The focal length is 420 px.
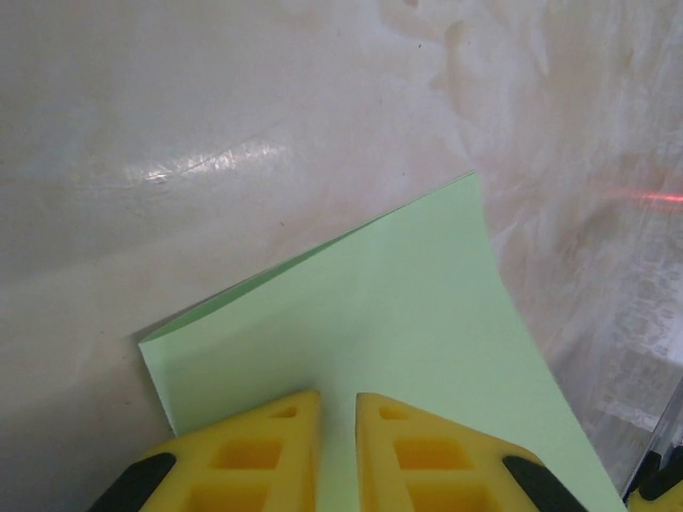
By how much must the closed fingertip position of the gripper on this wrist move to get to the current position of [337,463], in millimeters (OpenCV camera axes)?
(0, 15, 8)

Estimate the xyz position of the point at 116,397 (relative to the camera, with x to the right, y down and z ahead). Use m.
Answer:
(-0.034, 0.022, 0.066)

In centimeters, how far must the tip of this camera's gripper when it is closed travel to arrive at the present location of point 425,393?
4.0

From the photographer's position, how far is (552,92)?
14.2 centimetres

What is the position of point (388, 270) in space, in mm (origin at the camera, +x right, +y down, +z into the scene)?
(13, 3, 103)

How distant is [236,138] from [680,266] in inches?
17.16

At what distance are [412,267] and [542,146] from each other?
0.076 meters

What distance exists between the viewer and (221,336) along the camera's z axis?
76mm

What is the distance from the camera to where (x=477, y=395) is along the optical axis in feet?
0.480

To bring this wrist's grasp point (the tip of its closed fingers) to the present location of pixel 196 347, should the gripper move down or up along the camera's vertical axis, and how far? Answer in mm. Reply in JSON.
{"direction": "up", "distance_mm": 19}

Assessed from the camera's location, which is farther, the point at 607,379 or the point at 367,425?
the point at 607,379

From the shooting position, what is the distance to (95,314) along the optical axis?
61 millimetres

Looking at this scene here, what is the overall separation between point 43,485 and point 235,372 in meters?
0.032

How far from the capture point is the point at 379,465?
6.2cm

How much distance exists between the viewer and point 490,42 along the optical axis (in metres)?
0.113

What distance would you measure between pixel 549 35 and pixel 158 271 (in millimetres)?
139

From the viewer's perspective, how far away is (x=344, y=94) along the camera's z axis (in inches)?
3.30

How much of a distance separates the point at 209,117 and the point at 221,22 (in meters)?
0.015

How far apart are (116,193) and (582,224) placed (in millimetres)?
188

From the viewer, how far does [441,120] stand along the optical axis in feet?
0.346

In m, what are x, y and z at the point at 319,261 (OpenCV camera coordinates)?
(-0.003, 0.000, 0.088)

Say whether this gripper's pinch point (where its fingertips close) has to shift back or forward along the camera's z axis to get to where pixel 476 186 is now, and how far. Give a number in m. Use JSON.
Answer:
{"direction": "forward", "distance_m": 0.028}

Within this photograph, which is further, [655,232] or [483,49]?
[655,232]

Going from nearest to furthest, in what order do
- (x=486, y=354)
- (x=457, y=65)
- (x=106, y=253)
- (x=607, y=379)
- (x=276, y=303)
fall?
(x=106, y=253) → (x=276, y=303) → (x=457, y=65) → (x=486, y=354) → (x=607, y=379)

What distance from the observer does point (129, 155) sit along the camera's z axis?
0.198 feet

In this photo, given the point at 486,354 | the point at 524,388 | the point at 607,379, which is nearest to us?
the point at 486,354

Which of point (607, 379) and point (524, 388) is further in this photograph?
point (607, 379)
